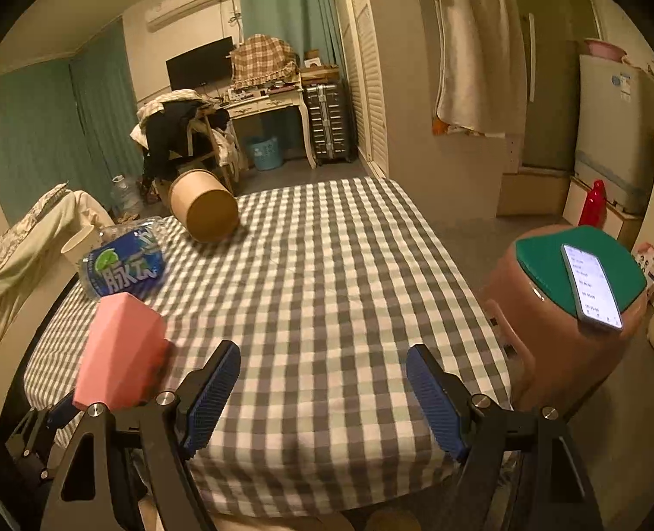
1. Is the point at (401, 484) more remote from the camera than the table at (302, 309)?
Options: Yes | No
No
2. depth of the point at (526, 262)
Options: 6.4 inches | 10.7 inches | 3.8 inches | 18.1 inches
10.7 inches
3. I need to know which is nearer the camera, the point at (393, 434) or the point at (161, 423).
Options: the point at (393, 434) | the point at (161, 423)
the point at (161, 423)
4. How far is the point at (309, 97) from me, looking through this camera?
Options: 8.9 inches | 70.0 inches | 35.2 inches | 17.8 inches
70.0 inches
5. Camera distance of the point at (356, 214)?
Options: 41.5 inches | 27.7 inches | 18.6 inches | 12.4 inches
12.4 inches
